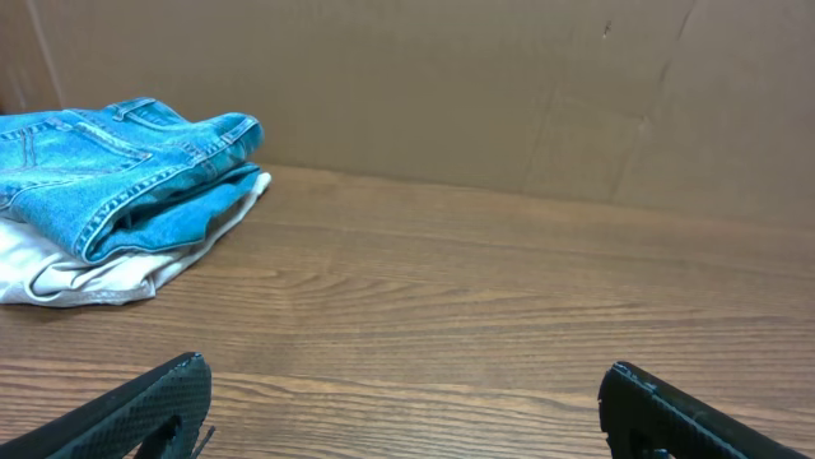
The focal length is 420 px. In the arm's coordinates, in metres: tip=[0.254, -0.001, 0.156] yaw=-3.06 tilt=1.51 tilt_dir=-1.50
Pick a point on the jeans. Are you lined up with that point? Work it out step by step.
Jeans: pixel (121, 172)
Going straight down, the gripper lands: below the image
Error right in the image ≈ -0.239 m
Error up in the image ≈ 0.269 m
Image right, in the arm's axes = (cos(yaw), sin(yaw)) = (cos(-3.06), sin(-3.06)) = (-0.997, -0.082)
Image up, in the arm's axes = (-sin(yaw), cos(yaw)) = (0.082, -0.997)
Move = error right * image right + error up * image up = -0.239 * (-0.997, -0.082) + 0.269 * (0.082, -0.997) = (0.260, -0.249) m
New position = tip + move = (0.254, -0.001) + (0.260, -0.249) = (0.514, -0.250) m
Length of the move = sqrt(0.260^2 + (-0.249)^2) = 0.360 m
Lined up (within 0.02 m)? 0.360 >= 0.02, so no
